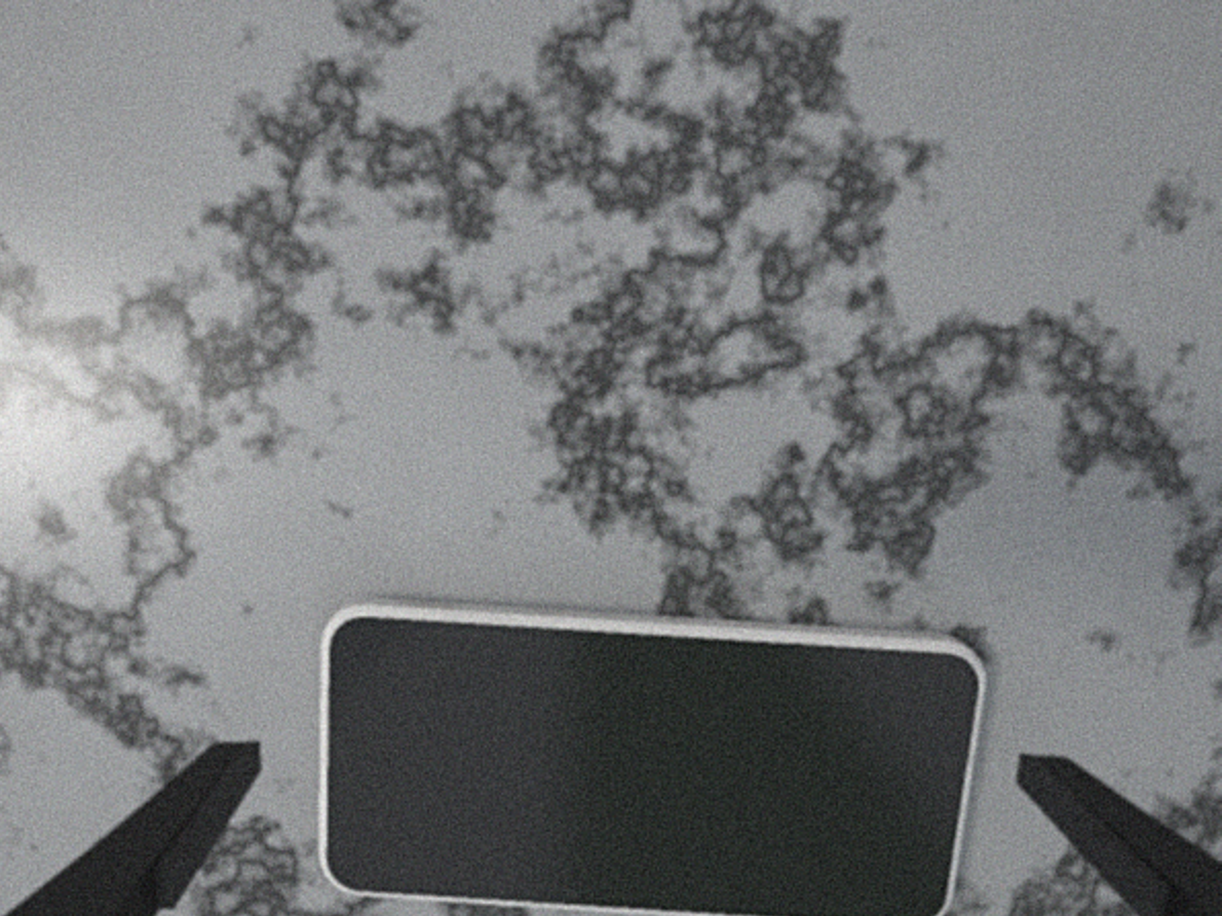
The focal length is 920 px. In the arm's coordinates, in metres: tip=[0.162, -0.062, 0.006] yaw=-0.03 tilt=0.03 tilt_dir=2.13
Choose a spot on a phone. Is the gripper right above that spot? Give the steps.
Phone: at (645, 762)
Going straight down, the gripper lands at: (611, 556)
Offset right in the picture ≈ 0.008 m
Offset up in the picture ≈ -0.045 m
Picture right, in the arm's axes = (cos(yaw), sin(yaw)) = (cos(-0.03), sin(-0.03)) = (1.000, -0.030)
Picture up, in the arm's axes = (-sin(yaw), cos(yaw)) = (0.030, 1.000)
Move = offset right × picture right + offset up × picture up = 0.008 × (1.000, -0.030) + (-0.045) × (0.030, 1.000) = (0.007, -0.045) m
Goal = tip + move = (0.162, -0.062) + (0.007, -0.045) = (0.169, -0.107) m
Length of the move = √(0.007² + (-0.045)²) = 0.046 m
Lined up (within 0.02 m)? 0.046 ≥ 0.02, so no
